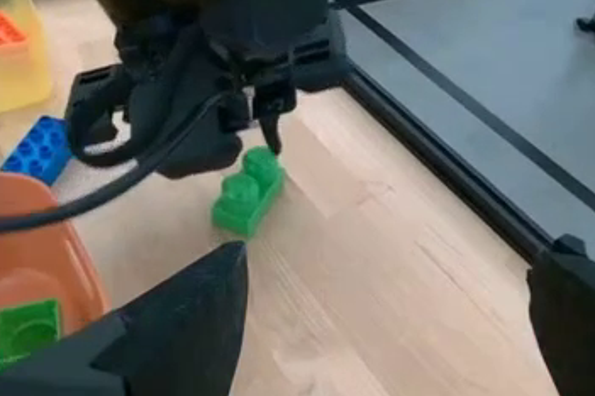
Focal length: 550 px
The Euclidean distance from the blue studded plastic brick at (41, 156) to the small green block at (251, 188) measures 161 millimeters.
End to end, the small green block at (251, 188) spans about 65 millimeters.
